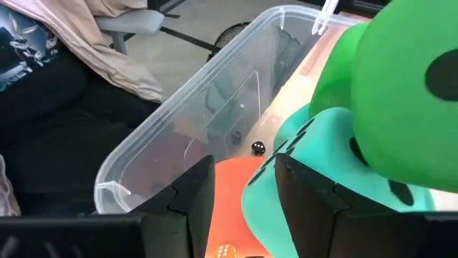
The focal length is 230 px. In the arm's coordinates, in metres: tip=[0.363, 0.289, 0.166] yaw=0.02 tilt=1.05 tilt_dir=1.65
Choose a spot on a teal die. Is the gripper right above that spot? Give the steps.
Teal die: pixel (325, 147)
Going straight down, the gripper lands at: (251, 188)
Error right in the image ≈ 0.036 m
Error up in the image ≈ 0.009 m
Image right, in the arm's axes = (cos(yaw), sin(yaw)) = (cos(0.02), sin(0.02)) = (1.000, 0.020)
Image up, in the arm's axes = (-sin(yaw), cos(yaw)) = (-0.020, 1.000)
Move = error right · image right + error up · image up = 0.036 · (1.000, 0.020) + 0.009 · (-0.020, 1.000) = (0.036, 0.010) m
New position = tip + move = (0.363, 0.289) + (0.036, 0.010) = (0.399, 0.299) m
Distance to move = √(0.036² + 0.010²) = 0.037 m
Lined up (within 0.02 m)? 0.037 ≥ 0.02, so no
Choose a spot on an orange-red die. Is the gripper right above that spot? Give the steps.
Orange-red die: pixel (232, 208)
Going straight down, the gripper lands at: (251, 188)
Error right in the image ≈ -0.017 m
Error up in the image ≈ 0.017 m, after correcting for the viewing angle (in raw pixels, the point is below the landing spot)
Image right, in the arm's axes = (cos(yaw), sin(yaw)) = (cos(0.02), sin(0.02)) = (1.000, 0.020)
Image up, in the arm's axes = (-sin(yaw), cos(yaw)) = (-0.020, 1.000)
Move = error right · image right + error up · image up = -0.017 · (1.000, 0.020) + 0.017 · (-0.020, 1.000) = (-0.017, 0.017) m
New position = tip + move = (0.363, 0.289) + (-0.017, 0.017) = (0.346, 0.306) m
Distance to move = √((-0.017)² + 0.017²) = 0.024 m
Lined up (within 0.02 m)? 0.024 ≥ 0.02, so no
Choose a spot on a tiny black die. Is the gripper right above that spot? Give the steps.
Tiny black die: pixel (256, 148)
Going straight down, the gripper lands at: (251, 188)
Error right in the image ≈ 0.009 m
Error up in the image ≈ 0.113 m
Image right, in the arm's axes = (cos(yaw), sin(yaw)) = (cos(0.02), sin(0.02)) = (1.000, 0.020)
Image up, in the arm's axes = (-sin(yaw), cos(yaw)) = (-0.020, 1.000)
Move = error right · image right + error up · image up = 0.009 · (1.000, 0.020) + 0.113 · (-0.020, 1.000) = (0.007, 0.113) m
New position = tip + move = (0.363, 0.289) + (0.007, 0.113) = (0.370, 0.402) m
Distance to move = √(0.007² + 0.113²) = 0.113 m
Lined up (within 0.02 m)? 0.113 ≥ 0.02, so no
